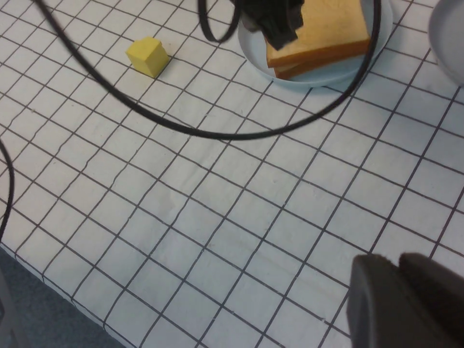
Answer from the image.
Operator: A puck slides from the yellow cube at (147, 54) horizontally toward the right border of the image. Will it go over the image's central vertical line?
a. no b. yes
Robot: b
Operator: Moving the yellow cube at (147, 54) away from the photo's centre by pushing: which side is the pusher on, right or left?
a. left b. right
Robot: b
